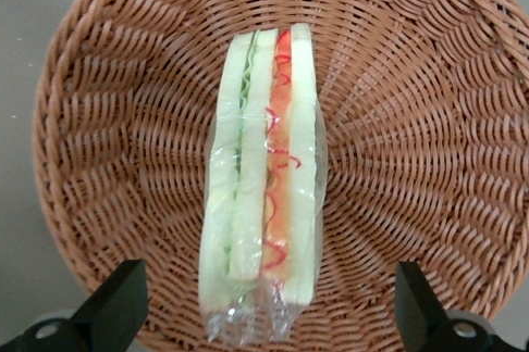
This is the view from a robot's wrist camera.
- How far forward, along the gripper's axis, is the basket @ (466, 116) from the tips of the jaws (centimeters)? Roughly is fine.
= 11
- Quick sanity check: is the sandwich closer than 2 cm to the end effector tips?
= Nope.
- Quick one: is the basket leftward of the tool tip?
= Nope.
- The basket relative to the end effector axis, up/down, as seen from the wrist camera (centimeters)? Roughly is fine. Count down as positive.
= -4
